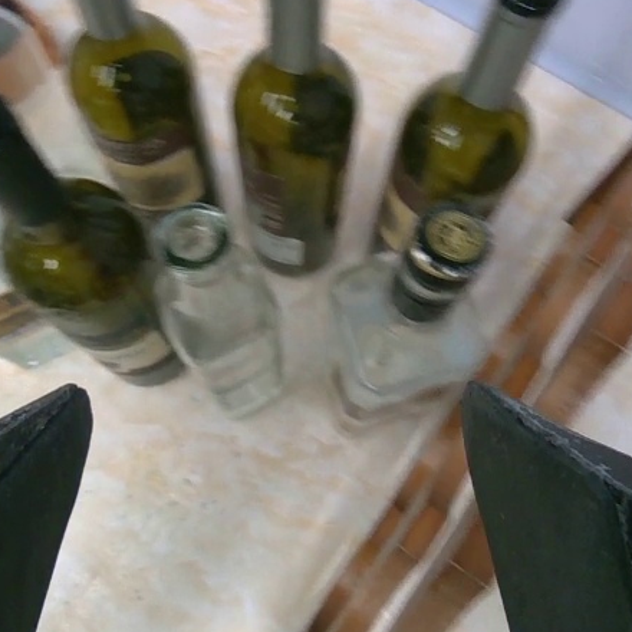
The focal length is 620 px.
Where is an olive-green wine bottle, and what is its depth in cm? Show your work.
Location: (73, 242)
Edge pixels: (5, 267), (124, 203)
Apparent size = sqrt((124 - 5)^2 + (267 - 203)^2) = 135 px
True size: about 6.4 cm
Distance = focal length * true size / apparent size = 620 * 6.4 / 135 = 29.4 cm
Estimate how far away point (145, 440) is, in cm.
46.7
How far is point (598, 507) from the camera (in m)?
0.085
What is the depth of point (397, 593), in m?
0.308
